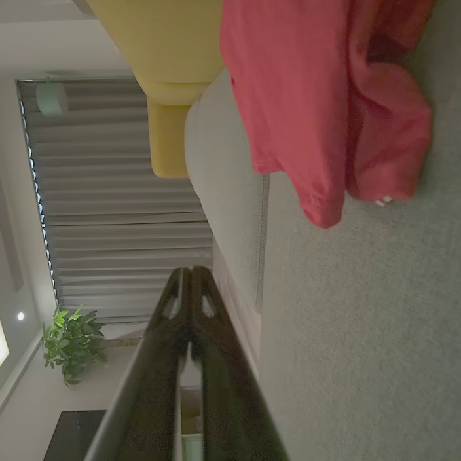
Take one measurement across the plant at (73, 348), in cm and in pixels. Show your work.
Actual size ≈ 69.8 cm
Edges: (70, 316), (77, 383)
Apparent size = √((77 - 70)² + (383 - 316)²) = 67 px
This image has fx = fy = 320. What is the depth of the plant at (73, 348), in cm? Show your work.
Distance = focal length · actual size / apparent size = 320 · 69.8 / 67 = 333.4 cm
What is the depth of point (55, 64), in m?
2.506
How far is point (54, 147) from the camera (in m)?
3.449
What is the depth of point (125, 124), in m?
3.386
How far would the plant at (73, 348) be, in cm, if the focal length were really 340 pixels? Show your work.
Distance = focal length · actual size / apparent size = 340 · 69.8 / 67 = 354.2 cm
